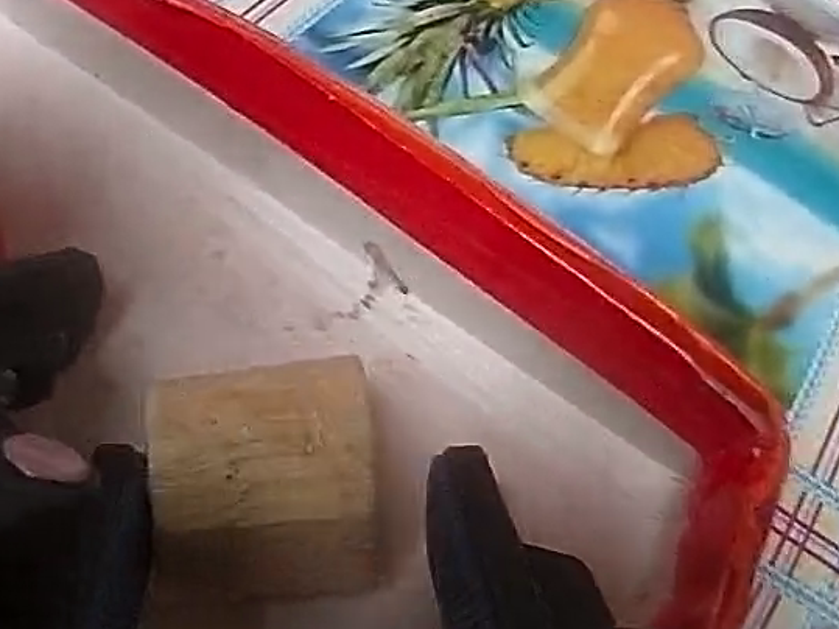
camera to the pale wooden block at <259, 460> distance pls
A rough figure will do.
It's roughly 4in from the lens.
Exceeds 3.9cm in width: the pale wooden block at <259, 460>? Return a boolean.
false
